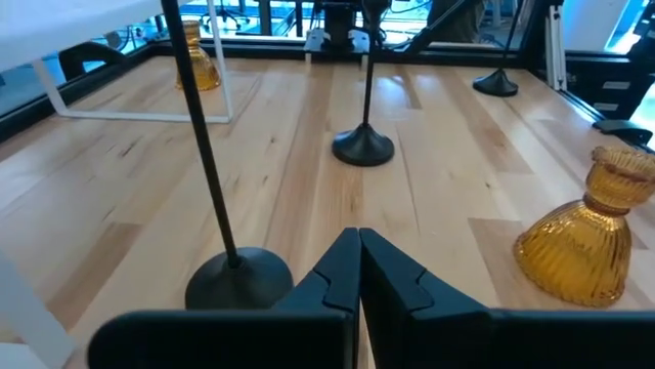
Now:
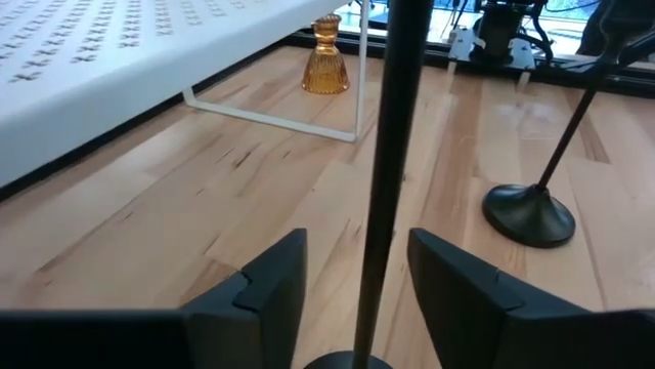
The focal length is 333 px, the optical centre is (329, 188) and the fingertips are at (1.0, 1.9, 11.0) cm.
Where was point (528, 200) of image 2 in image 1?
[360, 134]
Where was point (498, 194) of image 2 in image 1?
[342, 136]
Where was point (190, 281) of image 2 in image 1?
[94, 240]
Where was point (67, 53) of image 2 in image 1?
out of view
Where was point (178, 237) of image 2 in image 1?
[75, 214]
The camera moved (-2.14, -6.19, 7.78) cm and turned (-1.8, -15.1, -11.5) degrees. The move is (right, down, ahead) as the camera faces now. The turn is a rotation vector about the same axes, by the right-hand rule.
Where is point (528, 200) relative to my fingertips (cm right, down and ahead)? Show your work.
Same point in image 1: (360, 134)
Lens distortion: small
Corrected for the turn = (360, 134) rotated by (1.8, 15.1, 11.5) degrees = (465, 136)
Disparity in y = 136 - 200 = -64 px
Pixels from centre = 136 - 188 = -52 px
Depth = (focal length · move down - pixels from centre · move ahead) / disparity = (333 · (-6.19) - (-52) · 7.78) / (-64) = (-2061.27 - (-404.56)) / (-64) = -1656.71 / (-64) = 25.9 cm
Right of the camera ≈ 15.7 cm
Down from the camera ≈ 1.0 cm
From the fingertips = (right, down, depth) - fingertips = (15.7, 1.0, 25.9) - (1.0, 1.9, 11.0) = (14.7, -0.9, 14.9) cm
Between the fingers? no
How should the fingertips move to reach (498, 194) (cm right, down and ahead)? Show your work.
Same point in image 1: (342, 136)
Lens distortion: small
Corrected for the turn = (342, 136) rotated by (1.8, 15.1, 11.5) degrees = (445, 135)
Disparity in y = 135 - 194 = -59 px
Pixels from centre = 135 - 188 = -53 px
Depth = (focal length · move down - pixels from centre · move ahead) / disparity = (333 · (-6.19) - (-53) · 7.78) / (-59) = (-2061.27 - (-412.34)) / (-59) = -1648.93 / (-59) = 27.9 cm
Right of the camera ≈ 14.3 cm
Down from the camera ≈ 0.5 cm
From the fingertips = (right, down, depth) - fingertips = (14.3, 0.5, 27.9) - (1.0, 1.9, 11.0) = (13.3, -1.4, 16.9) cm
Between the fingers? no
